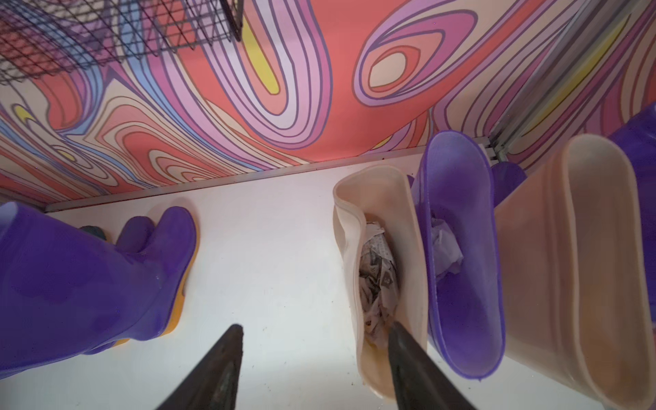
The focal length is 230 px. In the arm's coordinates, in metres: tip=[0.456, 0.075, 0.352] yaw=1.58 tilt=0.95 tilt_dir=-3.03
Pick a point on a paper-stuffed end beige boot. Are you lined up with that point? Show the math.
Paper-stuffed end beige boot: at (380, 213)
Where the gripper would land, going straight down: (344, 333)
Error right in the picture ~ 0.050 m
Error up in the picture ~ 0.108 m
Picture right, in the arm's axes = (cos(yaw), sin(yaw)) = (cos(1.58), sin(1.58)) = (-0.009, 1.000)
Picture up, in the arm's axes = (-sin(yaw), cos(yaw)) = (-1.000, -0.009)
Move = error right * picture right + error up * picture up = 0.050 * (-0.009, 1.000) + 0.108 * (-1.000, -0.009) = (-0.108, 0.049) m
Target = tip + move = (0.456, 0.075) + (-0.108, 0.049) = (0.348, 0.124) m
Distance to move = sqrt((-0.108)**2 + 0.049**2) = 0.119 m
Lined up (within 0.02 m)? 0.119 >= 0.02, so no
